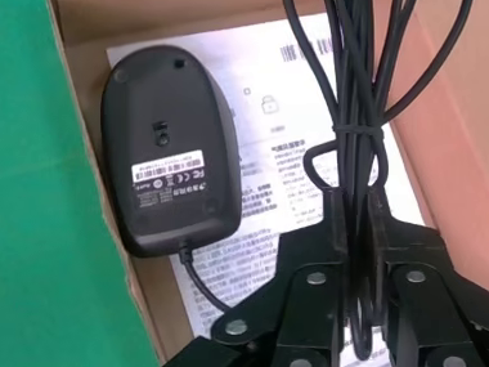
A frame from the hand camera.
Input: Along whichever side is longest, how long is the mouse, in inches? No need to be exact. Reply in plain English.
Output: The longest side of the mouse is approximately 4 inches.
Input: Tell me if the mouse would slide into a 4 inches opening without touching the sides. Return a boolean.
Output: True
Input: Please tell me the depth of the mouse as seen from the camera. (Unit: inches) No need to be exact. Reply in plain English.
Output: The distance between the lens and the mouse is 10 inches.
